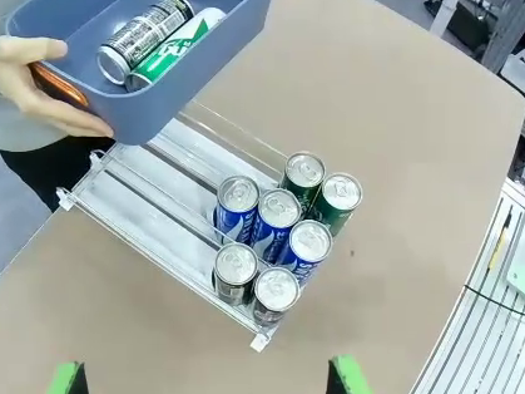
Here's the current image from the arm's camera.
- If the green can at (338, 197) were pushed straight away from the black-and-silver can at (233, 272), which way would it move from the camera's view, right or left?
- Right.
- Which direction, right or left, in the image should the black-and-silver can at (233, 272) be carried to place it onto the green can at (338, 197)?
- Right.
